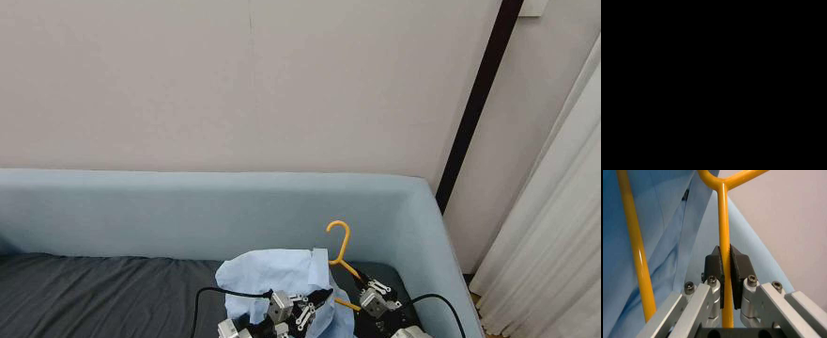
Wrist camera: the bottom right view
Tell me how far into the scene point (797, 186) sits, measured from the camera. Answer in a sentence.
Answer: The camera sees point (797, 186) at a depth of 19.3 inches.
Tell me how far into the scene point (809, 189) sits, measured from the camera. Answer in a sentence.
Answer: The camera sees point (809, 189) at a depth of 18.8 inches.
Tell me how far into the scene point (816, 276) sits, measured from the camera. Answer in a sentence.
Answer: The camera sees point (816, 276) at a depth of 21.1 inches.
Tell me how far into the scene point (819, 184) sits, measured from the camera. Answer in a sentence.
Answer: The camera sees point (819, 184) at a depth of 18.3 inches.
Tell me how far into the scene point (811, 177) sits, measured from the camera. Answer in a sentence.
Answer: The camera sees point (811, 177) at a depth of 18.4 inches.
